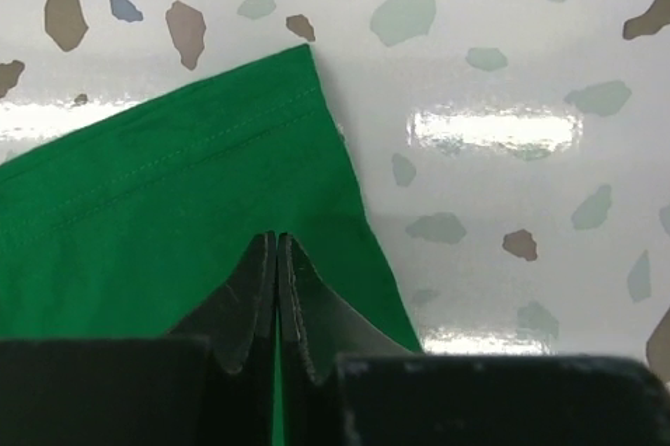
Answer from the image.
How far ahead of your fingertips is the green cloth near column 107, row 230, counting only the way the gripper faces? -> Approximately 0.021 m.
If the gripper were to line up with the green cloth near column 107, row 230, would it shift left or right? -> Left.
